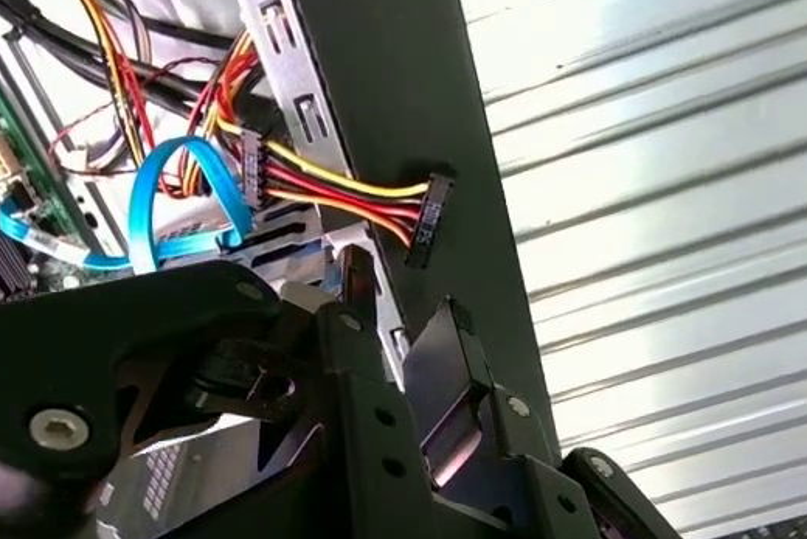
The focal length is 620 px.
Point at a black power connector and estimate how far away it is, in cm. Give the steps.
Position in the image: (427, 221)
Edge pixels: (413, 266), (444, 175)
Size in the image = √((444 - 413)² + (266 - 175)²) = 96 px
True size ≈ 2.3 cm
Depth = focal length · true size / size in the image = 620 · 2.3 / 96 = 14.9 cm
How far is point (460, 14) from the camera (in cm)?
14.0
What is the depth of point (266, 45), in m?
0.146
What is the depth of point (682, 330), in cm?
38.6
